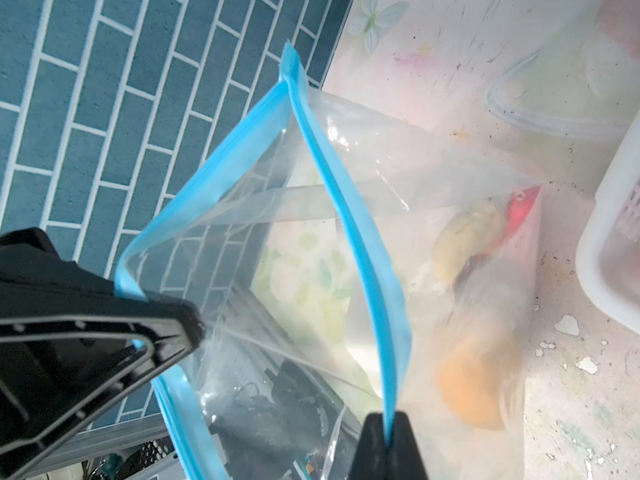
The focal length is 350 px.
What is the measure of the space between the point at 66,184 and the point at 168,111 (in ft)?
0.501

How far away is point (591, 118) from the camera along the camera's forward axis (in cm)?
30.4

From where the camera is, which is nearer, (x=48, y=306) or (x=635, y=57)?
(x=48, y=306)

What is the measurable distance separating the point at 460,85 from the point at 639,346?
321 mm

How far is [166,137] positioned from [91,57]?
0.394 ft

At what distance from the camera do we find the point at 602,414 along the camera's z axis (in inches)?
11.11

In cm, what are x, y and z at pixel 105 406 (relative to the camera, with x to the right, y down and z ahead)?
(-6.9, 5.1, 13.5)

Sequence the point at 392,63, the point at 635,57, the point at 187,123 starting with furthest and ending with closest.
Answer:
the point at 187,123, the point at 392,63, the point at 635,57

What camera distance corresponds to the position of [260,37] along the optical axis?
1.890 ft

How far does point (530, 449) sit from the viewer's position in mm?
324

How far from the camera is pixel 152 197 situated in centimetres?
59.1

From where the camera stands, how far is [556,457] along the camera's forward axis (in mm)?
307

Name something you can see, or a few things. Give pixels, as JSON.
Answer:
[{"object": "zipper", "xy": [364, 252]}]

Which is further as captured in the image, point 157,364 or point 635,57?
point 635,57

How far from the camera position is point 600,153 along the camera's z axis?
29.7 centimetres

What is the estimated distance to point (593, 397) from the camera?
0.288 m

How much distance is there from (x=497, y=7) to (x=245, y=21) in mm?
363

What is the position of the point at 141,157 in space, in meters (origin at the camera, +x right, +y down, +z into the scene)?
(-0.246, -0.110, 0.558)
